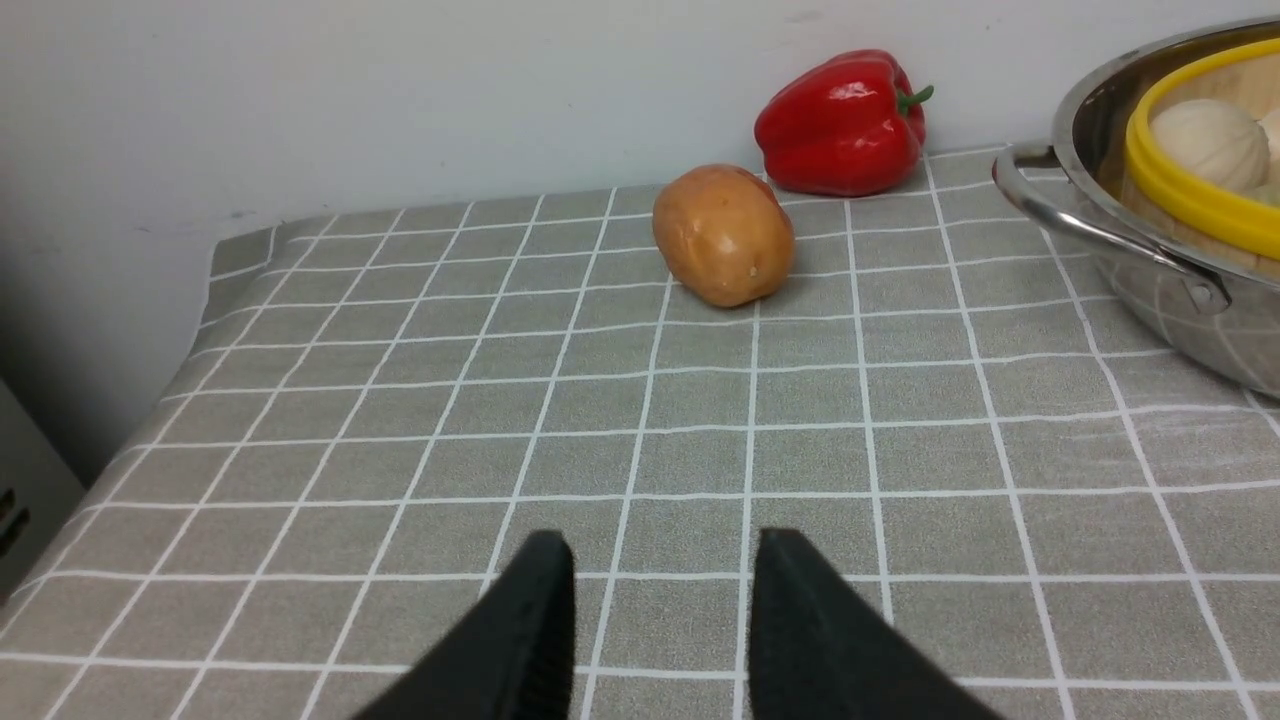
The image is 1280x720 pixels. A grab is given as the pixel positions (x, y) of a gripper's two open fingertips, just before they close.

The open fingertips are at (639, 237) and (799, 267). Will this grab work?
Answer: Yes

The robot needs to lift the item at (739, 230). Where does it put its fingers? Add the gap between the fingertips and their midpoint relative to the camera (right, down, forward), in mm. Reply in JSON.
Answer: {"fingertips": [[640, 271], [801, 220]], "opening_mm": 86, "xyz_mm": [38, -62, 442]}

